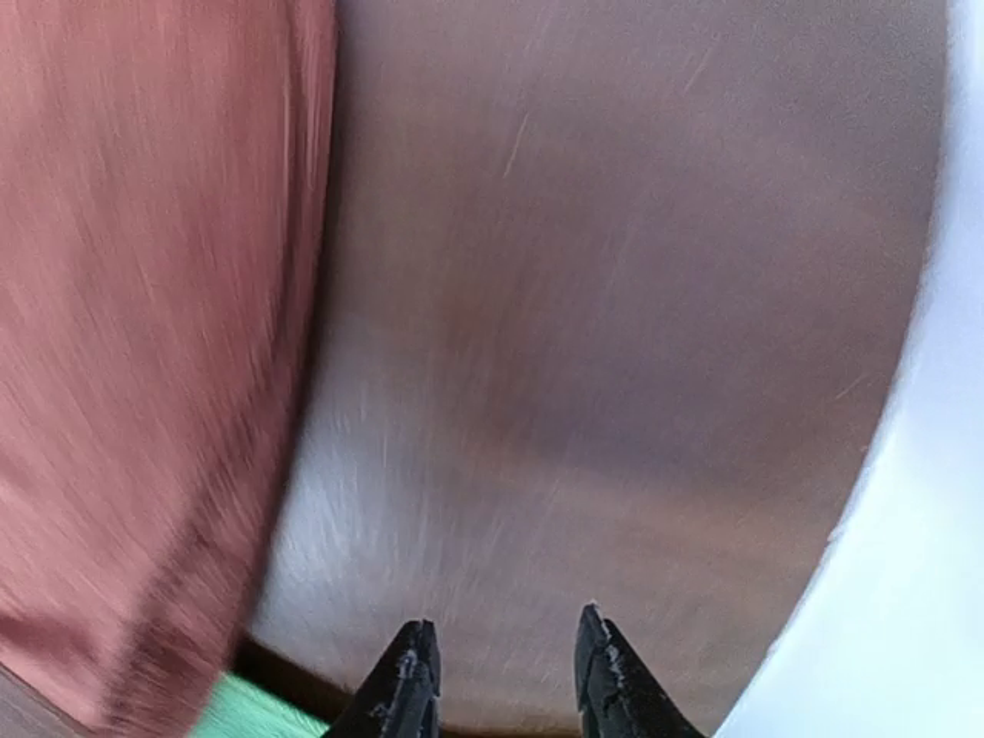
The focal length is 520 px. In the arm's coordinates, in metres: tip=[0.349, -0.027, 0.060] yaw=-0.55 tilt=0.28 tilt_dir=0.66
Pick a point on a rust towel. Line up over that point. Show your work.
Rust towel: at (165, 122)
Where the gripper would land: (490, 540)
Offset right in the image ≈ -0.082 m
Offset up in the image ≈ 0.117 m
Image right, in the arm's axes = (cos(yaw), sin(yaw)) = (cos(-0.55), sin(-0.55)) = (0.853, -0.523)
Image up, in the arm's axes = (-sin(yaw), cos(yaw)) = (0.523, 0.853)
Move = offset right × image right + offset up × image up = -0.082 × (0.853, -0.523) + 0.117 × (0.523, 0.853) = (-0.009, 0.143) m
Target = tip + move = (0.349, -0.027) + (-0.009, 0.143) = (0.340, 0.116) m
Length of the move = √((-0.009)² + 0.143²) = 0.143 m
Already lined up (within 0.02 m)? 0.143 ≥ 0.02, so no
